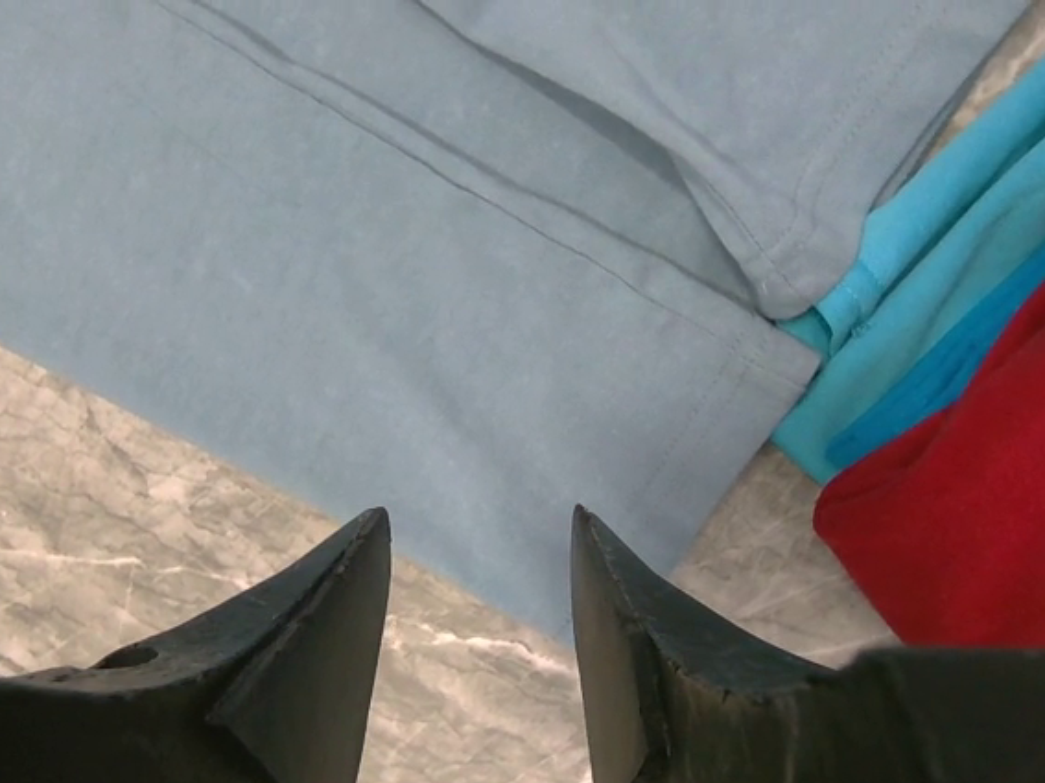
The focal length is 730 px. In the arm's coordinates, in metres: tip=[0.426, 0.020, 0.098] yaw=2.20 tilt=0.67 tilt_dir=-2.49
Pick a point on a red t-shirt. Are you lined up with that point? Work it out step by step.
Red t-shirt: pixel (968, 500)
Going straight down, the gripper lands at: (493, 443)
Gap right in the image ≈ 0.110 m
Gap up in the image ≈ 0.002 m
Image right, in the arm's axes = (cos(yaw), sin(yaw)) = (cos(2.20), sin(2.20)) = (-0.589, 0.808)
Image up, in the arm's axes = (-sin(yaw), cos(yaw)) = (-0.808, -0.589)
Move = gap right × image right + gap up × image up = 0.110 × (-0.589, 0.808) + 0.002 × (-0.808, -0.589) = (-0.066, 0.088) m
Target = tip + move = (0.426, 0.020) + (-0.066, 0.088) = (0.360, 0.108) m
Distance to move = √((-0.066)² + 0.088²) = 0.110 m
Lined up (within 0.02 m)? 0.110 ≥ 0.02, so no
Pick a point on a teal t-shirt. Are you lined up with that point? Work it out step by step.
Teal t-shirt: pixel (931, 258)
Going straight down, the gripper lands at: (493, 443)
Gap right in the image ≈ 0.121 m
Gap up in the image ≈ 0.056 m
Image right, in the arm's axes = (cos(yaw), sin(yaw)) = (cos(2.20), sin(2.20)) = (-0.589, 0.808)
Image up, in the arm's axes = (-sin(yaw), cos(yaw)) = (-0.808, -0.589)
Move = gap right × image right + gap up × image up = 0.121 × (-0.589, 0.808) + 0.056 × (-0.808, -0.589) = (-0.117, 0.065) m
Target = tip + move = (0.426, 0.020) + (-0.117, 0.065) = (0.309, 0.085) m
Distance to move = √((-0.117)² + 0.065²) = 0.134 m
Lined up (within 0.02 m)? 0.134 ≥ 0.02, so no
